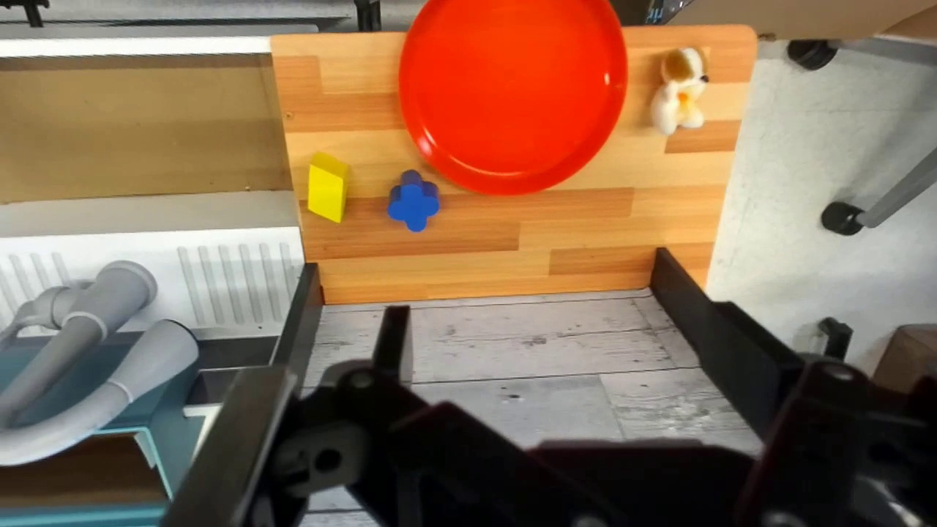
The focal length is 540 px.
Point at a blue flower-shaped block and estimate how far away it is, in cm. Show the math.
Location: (413, 203)
Endpoints: (400, 222), (427, 181)
Size in the image = √((427 - 400)² + (222 - 181)²) = 49 px
Real size ≈ 4.0 cm
Distance = focal length · real size / size in the image = 540 · 4.0 / 49 = 44.1 cm
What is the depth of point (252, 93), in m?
0.52
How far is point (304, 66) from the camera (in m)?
0.42
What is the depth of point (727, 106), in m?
0.46
